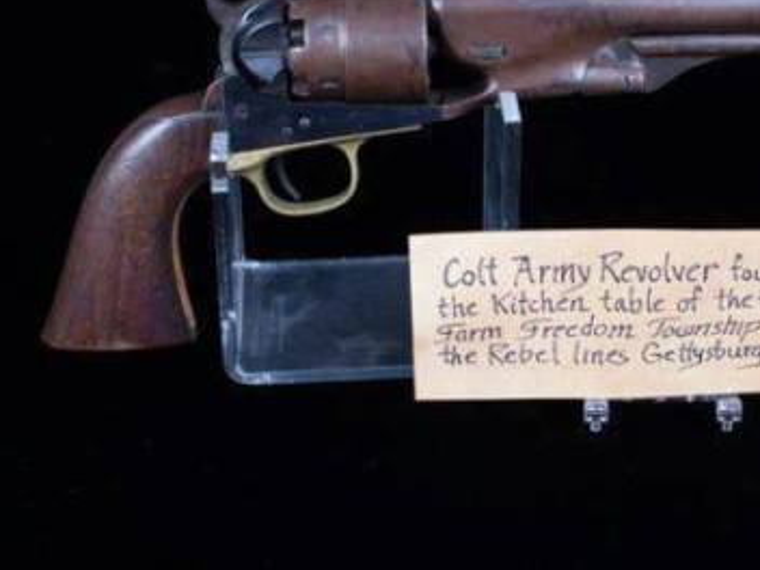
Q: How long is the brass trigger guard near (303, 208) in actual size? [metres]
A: 0.067 metres
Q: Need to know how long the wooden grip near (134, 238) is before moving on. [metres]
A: 0.095 metres
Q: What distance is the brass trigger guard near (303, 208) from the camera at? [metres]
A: 0.841 metres
